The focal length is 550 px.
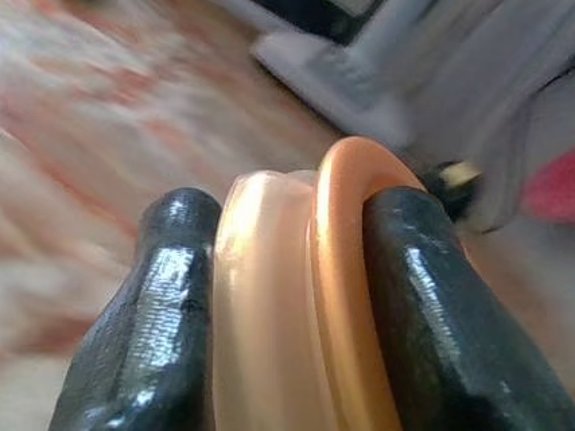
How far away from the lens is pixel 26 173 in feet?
0.810

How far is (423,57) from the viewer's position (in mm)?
940

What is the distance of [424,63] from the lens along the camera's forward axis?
0.933 meters

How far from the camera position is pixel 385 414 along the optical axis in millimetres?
66

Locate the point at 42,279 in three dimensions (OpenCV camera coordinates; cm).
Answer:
(-9.7, 2.5, 20.8)

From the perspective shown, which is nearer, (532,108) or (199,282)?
(199,282)

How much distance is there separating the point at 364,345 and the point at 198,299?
0.072 feet

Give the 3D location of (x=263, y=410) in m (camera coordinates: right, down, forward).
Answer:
(-0.003, 0.023, 0.065)

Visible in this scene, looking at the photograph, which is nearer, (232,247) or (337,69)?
(232,247)

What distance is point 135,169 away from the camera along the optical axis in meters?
0.311

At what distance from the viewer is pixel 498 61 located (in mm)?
841

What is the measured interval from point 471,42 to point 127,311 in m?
0.913

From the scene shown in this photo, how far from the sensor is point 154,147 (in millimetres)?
345

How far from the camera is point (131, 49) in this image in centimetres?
44.7

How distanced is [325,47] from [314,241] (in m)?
0.667

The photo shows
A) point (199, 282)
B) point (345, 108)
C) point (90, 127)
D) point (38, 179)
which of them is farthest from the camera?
point (345, 108)

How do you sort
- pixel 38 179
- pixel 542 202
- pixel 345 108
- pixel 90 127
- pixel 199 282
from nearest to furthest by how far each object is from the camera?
pixel 199 282, pixel 38 179, pixel 90 127, pixel 345 108, pixel 542 202

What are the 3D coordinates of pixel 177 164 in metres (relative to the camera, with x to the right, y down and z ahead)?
(-0.072, -0.032, 0.345)

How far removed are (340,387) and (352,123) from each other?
1.984 ft

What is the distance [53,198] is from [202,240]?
19.2cm

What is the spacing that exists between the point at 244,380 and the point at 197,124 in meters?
0.363

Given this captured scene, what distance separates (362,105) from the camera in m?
0.659
